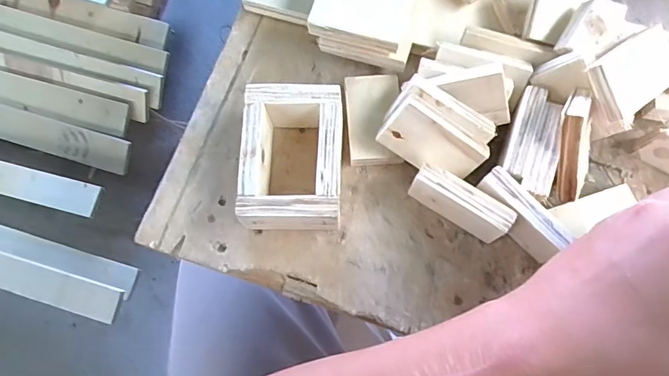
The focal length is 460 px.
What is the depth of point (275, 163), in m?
0.317
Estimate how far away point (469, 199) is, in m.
0.324
